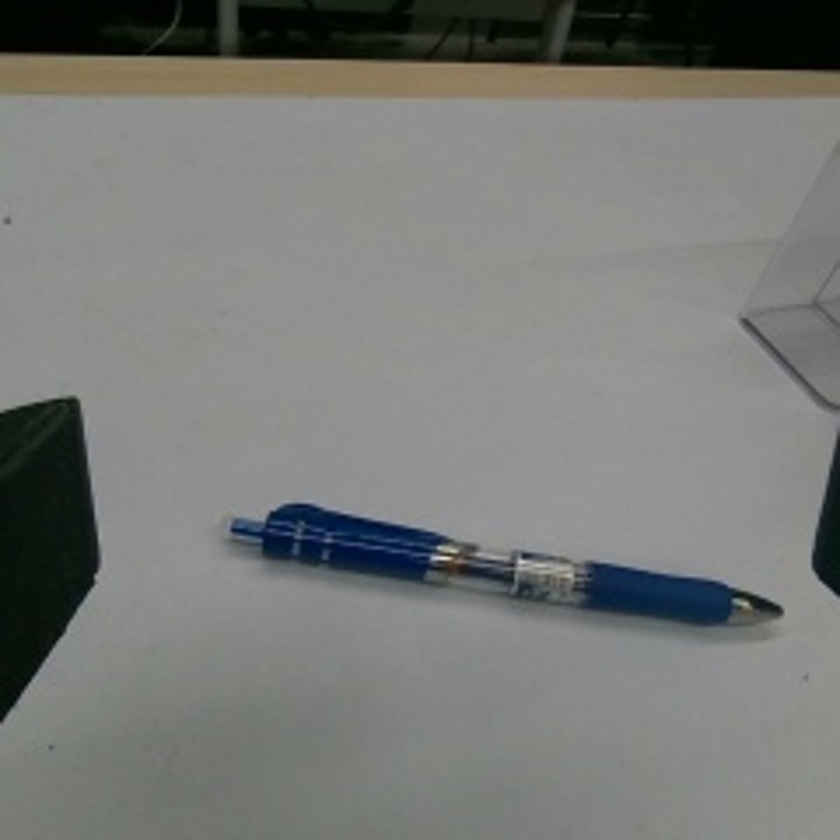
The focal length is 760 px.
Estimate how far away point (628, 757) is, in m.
0.181
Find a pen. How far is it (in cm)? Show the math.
Position in the image: (309, 533)
Opposite edges: (229, 521), (781, 613)
Size in pixels = √((781 − 229)² + (613 − 521)²) = 560 px
Real size ≈ 15.3 cm
Depth = focal length × real size ÷ size in pixels = 760 × 15.3 ÷ 560 = 20.8 cm
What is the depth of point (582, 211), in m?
0.357
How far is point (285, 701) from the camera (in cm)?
17.9
